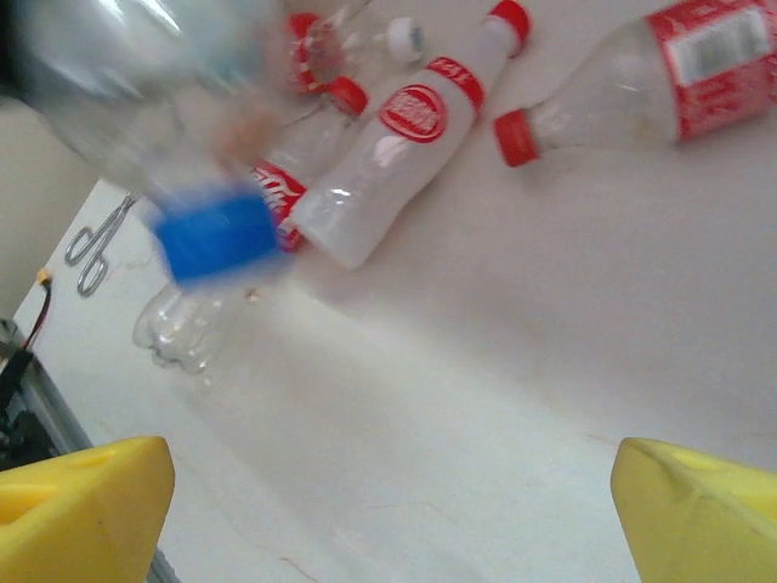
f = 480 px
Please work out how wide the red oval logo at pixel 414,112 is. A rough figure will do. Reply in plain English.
Width-wise, the red oval logo at pixel 414,112 comes in at 0.04 meters.
